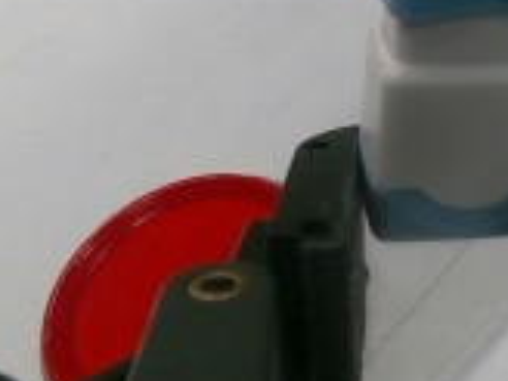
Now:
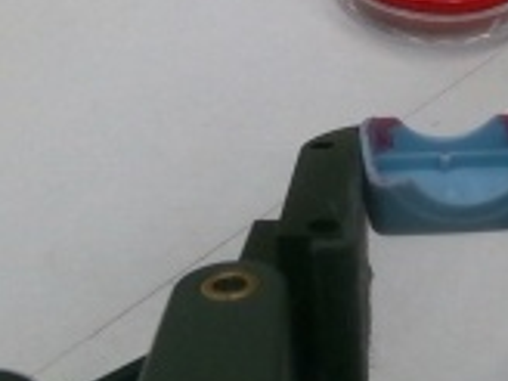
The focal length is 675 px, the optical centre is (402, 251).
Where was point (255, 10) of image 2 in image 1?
out of view
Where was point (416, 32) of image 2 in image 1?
out of view
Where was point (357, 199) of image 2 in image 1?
on the gripper
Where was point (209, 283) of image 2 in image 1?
on the gripper
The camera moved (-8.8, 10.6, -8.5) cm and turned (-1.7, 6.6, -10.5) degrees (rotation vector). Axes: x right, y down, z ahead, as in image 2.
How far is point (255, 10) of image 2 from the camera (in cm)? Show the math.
Match in image 1: out of view, so can't triangulate
Estimated depth ≈ 24.6 cm
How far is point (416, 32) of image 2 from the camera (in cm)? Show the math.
Match in image 1: out of view, so can't triangulate
Estimated depth ≈ 23.7 cm
